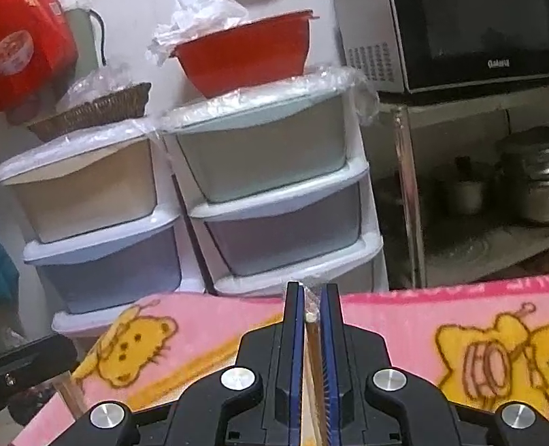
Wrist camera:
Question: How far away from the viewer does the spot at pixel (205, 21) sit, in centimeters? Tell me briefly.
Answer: The spot at pixel (205, 21) is at a depth of 74.4 cm.

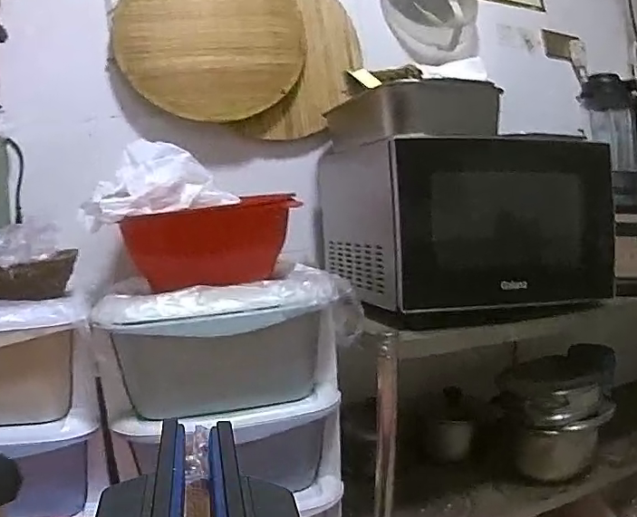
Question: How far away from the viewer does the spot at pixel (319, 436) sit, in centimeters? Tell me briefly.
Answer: The spot at pixel (319, 436) is at a depth of 83.8 cm.

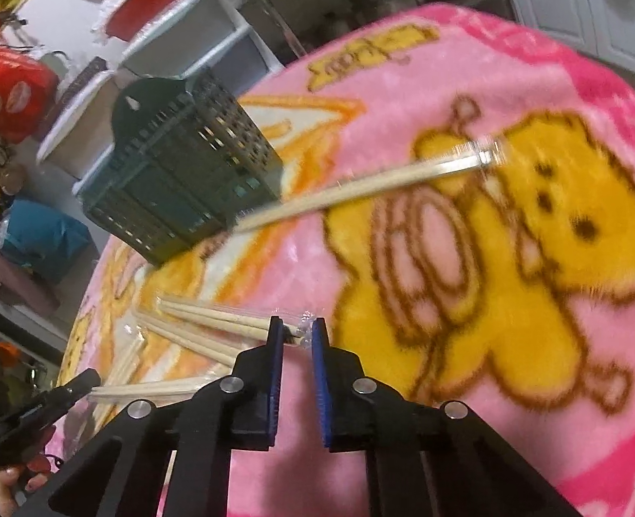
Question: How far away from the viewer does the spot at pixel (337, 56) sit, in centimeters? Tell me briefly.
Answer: The spot at pixel (337, 56) is at a depth of 40.9 cm.

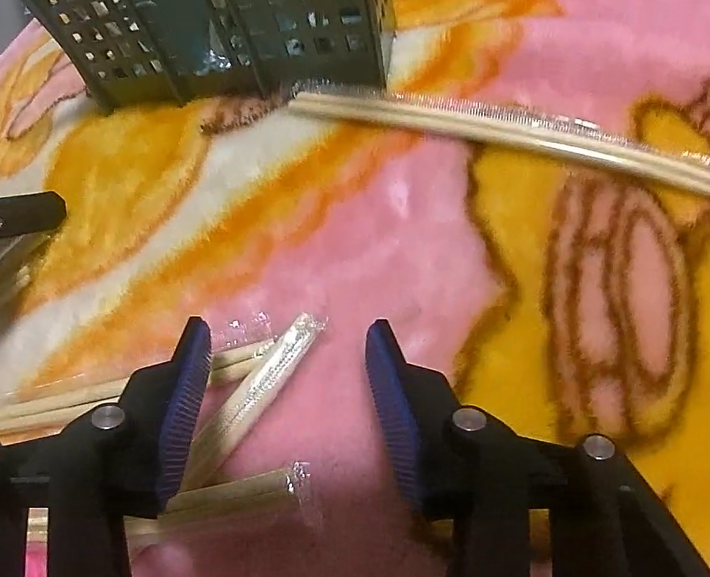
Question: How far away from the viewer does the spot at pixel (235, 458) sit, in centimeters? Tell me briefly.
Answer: The spot at pixel (235, 458) is at a depth of 12.8 cm.

